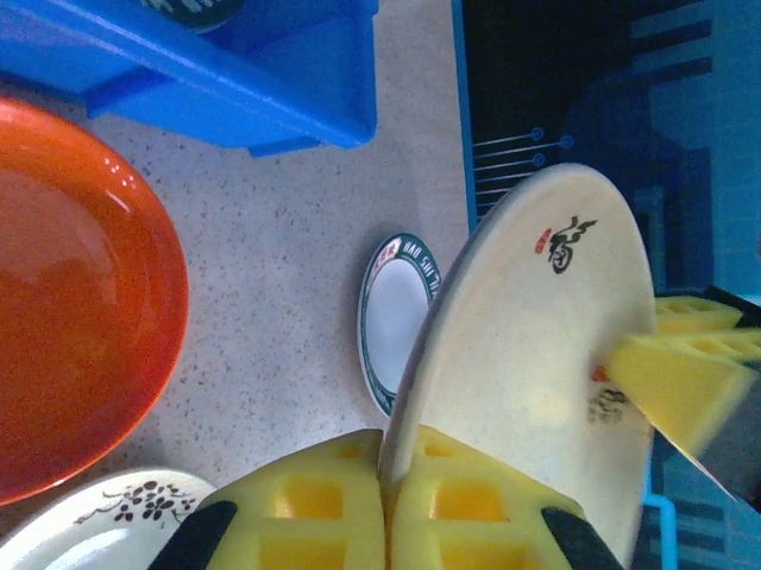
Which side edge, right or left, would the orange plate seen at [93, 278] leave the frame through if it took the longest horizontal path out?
Right
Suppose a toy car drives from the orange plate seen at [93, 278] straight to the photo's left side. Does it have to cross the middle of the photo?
No
